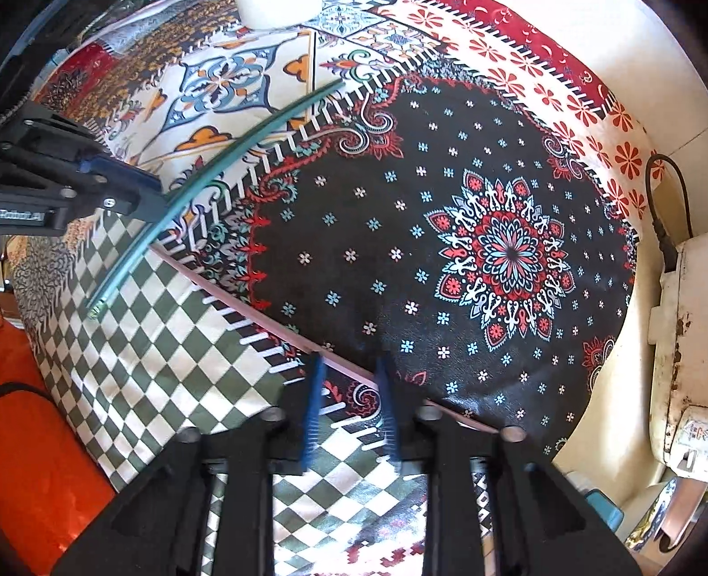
Input: Tell me the distance from the viewpoint to the spot at [343, 78]. Use centimeters.
Output: 15.5 centimeters
Input: Which is at a greater distance from the camera, the spot at [192, 171] or the spot at [316, 503]?
Output: the spot at [192, 171]
Input: Distance of the spot at [213, 419] from the lens in centimeters?
Output: 12.4 centimeters
Input: Find the depth of the spot at [375, 86]. Use centimeters.
Output: 15.5 centimeters
